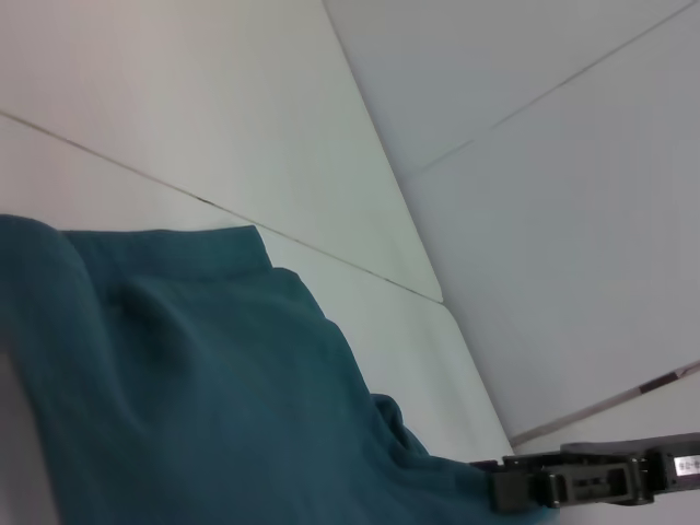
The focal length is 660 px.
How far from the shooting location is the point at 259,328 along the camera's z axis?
443 millimetres

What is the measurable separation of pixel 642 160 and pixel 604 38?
0.526 feet

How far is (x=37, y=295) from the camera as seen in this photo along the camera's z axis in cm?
30.4

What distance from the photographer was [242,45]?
683mm

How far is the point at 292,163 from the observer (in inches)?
25.31

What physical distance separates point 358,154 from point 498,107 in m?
0.198

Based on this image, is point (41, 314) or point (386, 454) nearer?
point (41, 314)

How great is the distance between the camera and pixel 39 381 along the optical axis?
0.922 ft

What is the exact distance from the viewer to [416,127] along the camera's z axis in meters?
0.941

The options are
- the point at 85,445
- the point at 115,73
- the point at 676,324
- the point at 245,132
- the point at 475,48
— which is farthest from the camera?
the point at 475,48

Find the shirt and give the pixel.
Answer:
(197,394)

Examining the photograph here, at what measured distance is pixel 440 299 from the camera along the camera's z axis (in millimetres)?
844

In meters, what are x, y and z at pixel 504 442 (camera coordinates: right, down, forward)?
(0.187, 0.203, 0.778)

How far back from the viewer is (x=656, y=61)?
77.1cm

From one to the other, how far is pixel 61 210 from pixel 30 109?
64 mm

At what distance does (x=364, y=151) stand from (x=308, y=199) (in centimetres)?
26.4

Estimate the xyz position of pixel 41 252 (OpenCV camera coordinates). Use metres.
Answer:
(-0.143, -0.007, 0.319)

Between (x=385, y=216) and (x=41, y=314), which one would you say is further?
(x=385, y=216)
